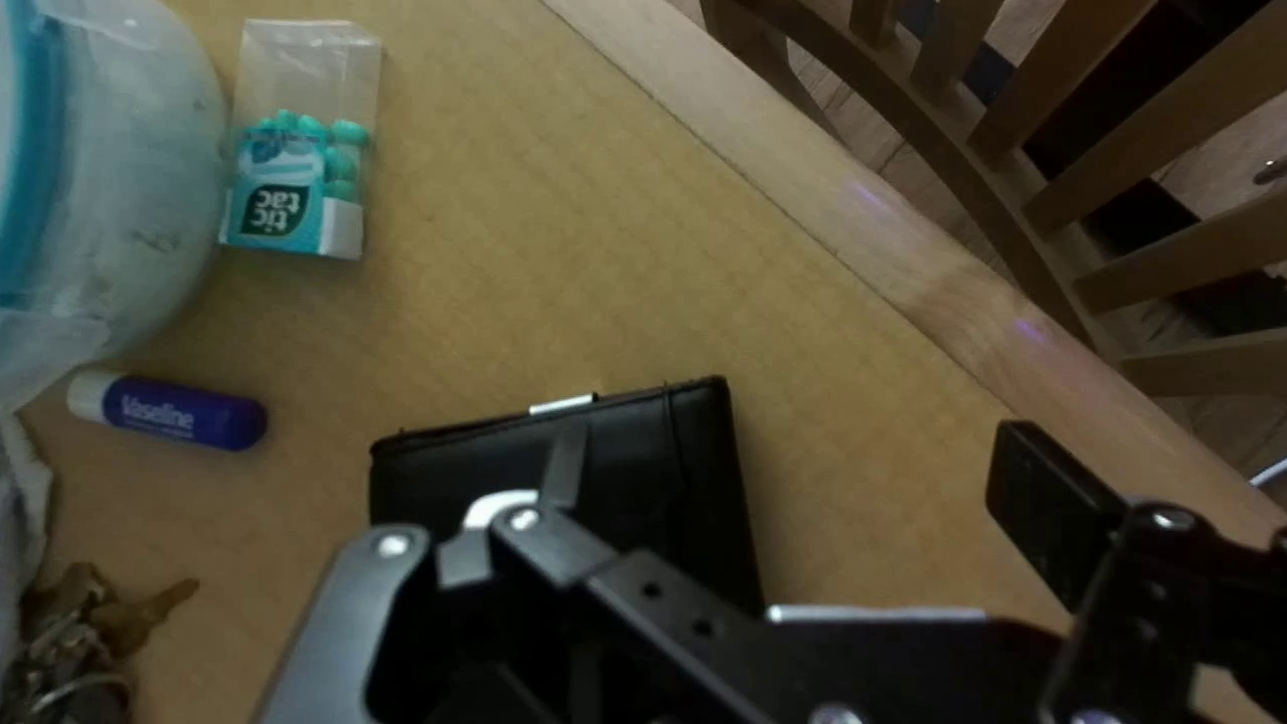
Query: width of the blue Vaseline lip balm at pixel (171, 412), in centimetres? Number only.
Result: 1.8
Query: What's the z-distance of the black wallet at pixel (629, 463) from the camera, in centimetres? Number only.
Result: 19.6
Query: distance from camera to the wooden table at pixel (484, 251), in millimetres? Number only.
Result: 230
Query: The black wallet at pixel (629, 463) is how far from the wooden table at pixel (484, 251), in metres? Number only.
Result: 0.084
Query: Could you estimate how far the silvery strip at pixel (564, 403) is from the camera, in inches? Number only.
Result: 8.5
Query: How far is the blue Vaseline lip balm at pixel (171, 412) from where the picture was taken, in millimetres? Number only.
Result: 241
